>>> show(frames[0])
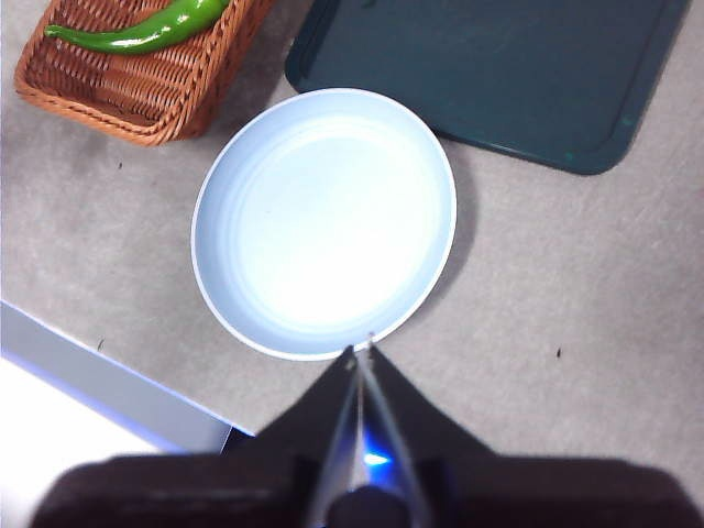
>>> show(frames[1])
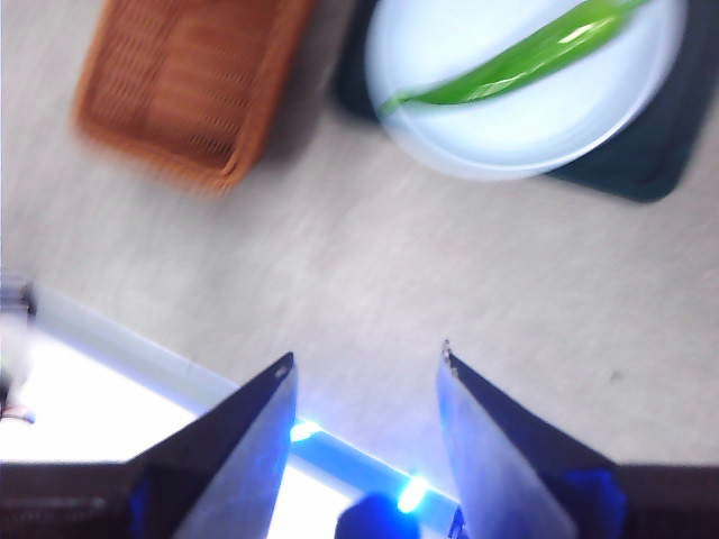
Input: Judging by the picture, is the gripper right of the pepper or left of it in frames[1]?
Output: left
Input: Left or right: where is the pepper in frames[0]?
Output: left
